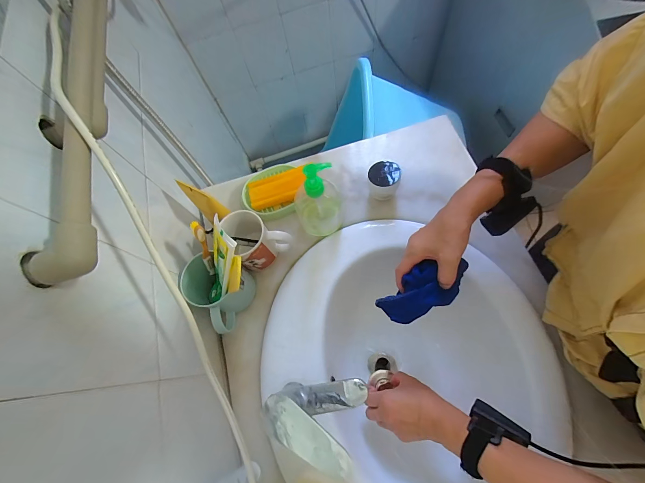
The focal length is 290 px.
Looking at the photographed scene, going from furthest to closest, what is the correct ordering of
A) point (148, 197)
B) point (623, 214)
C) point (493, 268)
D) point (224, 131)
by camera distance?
point (224, 131), point (493, 268), point (148, 197), point (623, 214)

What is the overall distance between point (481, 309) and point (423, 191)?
24.6cm

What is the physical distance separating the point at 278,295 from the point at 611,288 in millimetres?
431

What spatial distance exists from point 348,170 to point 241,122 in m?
0.843

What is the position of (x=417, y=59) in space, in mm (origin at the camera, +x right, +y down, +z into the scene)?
(393, -753, 1201)

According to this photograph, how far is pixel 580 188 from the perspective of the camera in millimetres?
332

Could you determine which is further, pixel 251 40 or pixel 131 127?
pixel 251 40

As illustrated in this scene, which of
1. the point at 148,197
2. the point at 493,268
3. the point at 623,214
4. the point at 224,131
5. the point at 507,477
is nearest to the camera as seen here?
the point at 623,214

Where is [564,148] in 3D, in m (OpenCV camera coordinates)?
(0.290, -0.111, 0.346)

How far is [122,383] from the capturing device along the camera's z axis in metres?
0.285

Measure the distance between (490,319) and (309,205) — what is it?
0.389 metres

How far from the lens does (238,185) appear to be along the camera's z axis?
0.637m

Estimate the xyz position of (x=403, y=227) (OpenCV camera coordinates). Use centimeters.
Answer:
(15.0, -2.5, 53.5)

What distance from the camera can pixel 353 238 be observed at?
0.539 metres

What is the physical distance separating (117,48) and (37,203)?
400 millimetres

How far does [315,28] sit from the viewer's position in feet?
3.311

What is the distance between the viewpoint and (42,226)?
0.258 metres

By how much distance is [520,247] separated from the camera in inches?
19.64

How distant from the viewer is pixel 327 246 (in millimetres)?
533

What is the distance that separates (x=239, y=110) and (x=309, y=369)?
1.101 m

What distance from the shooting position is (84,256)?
23.4 centimetres

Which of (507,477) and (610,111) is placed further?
(507,477)

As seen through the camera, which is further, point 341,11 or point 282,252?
point 341,11
